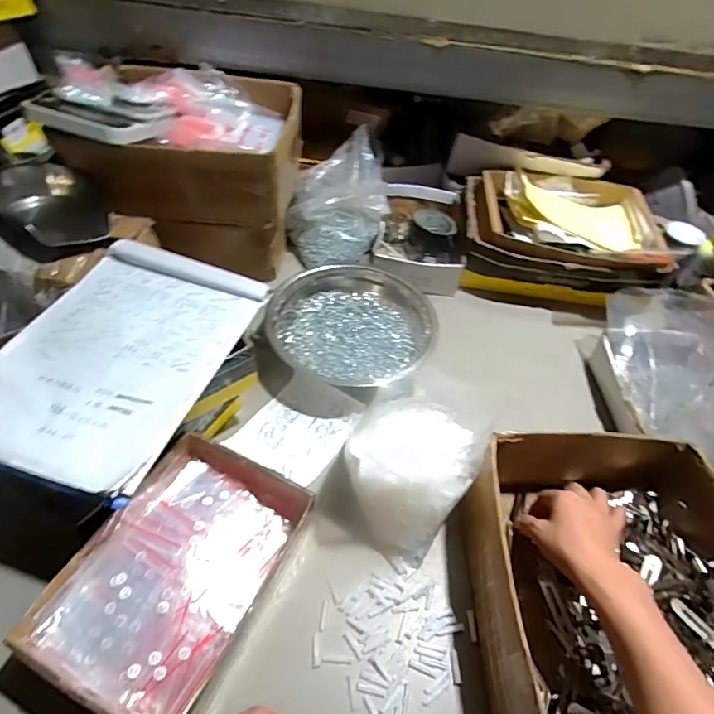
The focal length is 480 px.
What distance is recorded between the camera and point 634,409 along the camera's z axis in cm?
65.6

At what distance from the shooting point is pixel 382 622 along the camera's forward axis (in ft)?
1.693

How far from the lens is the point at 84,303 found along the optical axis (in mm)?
571

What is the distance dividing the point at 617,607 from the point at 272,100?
858 mm

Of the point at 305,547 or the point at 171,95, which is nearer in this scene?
the point at 305,547

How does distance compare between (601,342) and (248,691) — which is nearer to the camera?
(248,691)

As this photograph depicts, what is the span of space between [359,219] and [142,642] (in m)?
0.702

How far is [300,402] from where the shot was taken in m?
0.691

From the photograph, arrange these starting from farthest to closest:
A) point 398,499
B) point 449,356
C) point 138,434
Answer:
1. point 449,356
2. point 398,499
3. point 138,434

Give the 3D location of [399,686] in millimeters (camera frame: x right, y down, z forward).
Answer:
(42, 326, 479)

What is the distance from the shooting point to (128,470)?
17.14 inches

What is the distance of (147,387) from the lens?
500 millimetres

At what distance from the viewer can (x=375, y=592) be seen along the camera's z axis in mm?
533

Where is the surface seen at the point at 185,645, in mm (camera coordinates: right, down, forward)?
(-159, 268, 450)

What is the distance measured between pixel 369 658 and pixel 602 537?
0.264 m

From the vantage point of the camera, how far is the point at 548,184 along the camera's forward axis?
92.2 centimetres

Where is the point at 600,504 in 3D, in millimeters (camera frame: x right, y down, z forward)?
(261, 158, 518)

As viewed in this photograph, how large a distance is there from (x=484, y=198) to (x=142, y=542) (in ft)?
2.510

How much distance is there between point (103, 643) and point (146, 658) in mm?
43

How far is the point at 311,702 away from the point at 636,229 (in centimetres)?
87.8

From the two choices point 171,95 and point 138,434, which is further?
point 171,95

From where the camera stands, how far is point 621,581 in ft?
1.414

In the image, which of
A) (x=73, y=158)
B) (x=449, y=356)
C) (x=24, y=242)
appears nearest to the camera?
(x=24, y=242)
